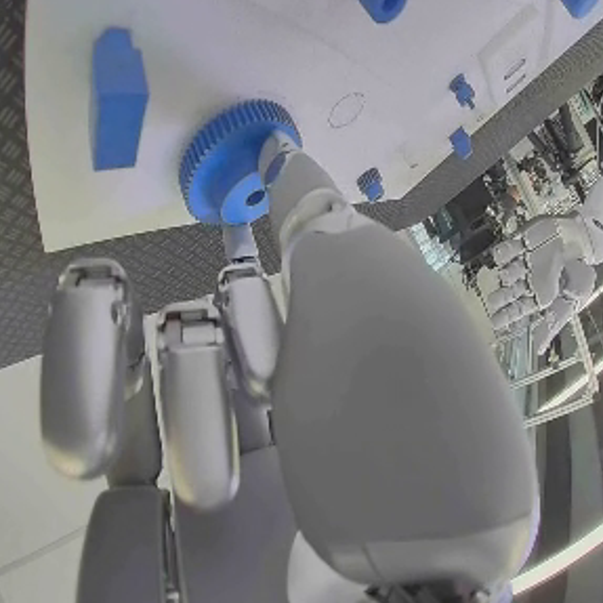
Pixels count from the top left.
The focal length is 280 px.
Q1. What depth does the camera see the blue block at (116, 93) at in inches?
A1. ~1.8 in

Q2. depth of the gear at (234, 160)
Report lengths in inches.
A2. ~4.4 in

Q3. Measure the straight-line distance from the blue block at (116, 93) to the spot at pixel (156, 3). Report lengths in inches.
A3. ~1.0 in

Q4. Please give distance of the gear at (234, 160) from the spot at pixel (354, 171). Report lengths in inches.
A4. ~5.3 in

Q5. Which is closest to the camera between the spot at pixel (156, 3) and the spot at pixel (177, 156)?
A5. the spot at pixel (156, 3)

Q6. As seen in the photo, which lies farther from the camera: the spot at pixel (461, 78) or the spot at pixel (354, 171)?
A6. the spot at pixel (354, 171)

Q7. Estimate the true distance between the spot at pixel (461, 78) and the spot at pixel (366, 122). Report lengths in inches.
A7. ~3.2 in

